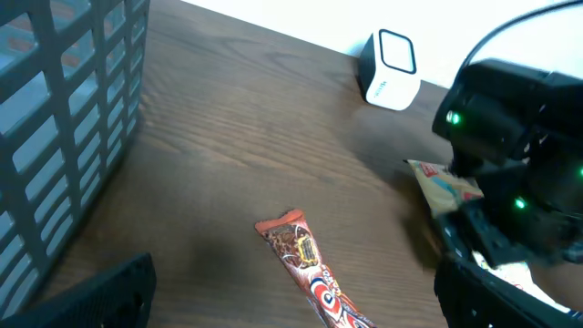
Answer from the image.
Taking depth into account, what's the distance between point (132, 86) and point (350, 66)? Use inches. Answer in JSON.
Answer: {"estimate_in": 17.3}
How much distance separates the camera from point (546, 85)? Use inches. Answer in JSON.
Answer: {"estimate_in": 7.3}
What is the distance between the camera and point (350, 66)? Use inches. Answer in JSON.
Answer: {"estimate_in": 22.5}
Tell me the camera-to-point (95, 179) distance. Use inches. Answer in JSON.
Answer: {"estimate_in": 8.4}
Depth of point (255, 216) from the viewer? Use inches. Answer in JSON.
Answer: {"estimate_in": 11.8}
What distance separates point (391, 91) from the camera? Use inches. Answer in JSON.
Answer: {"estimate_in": 19.2}
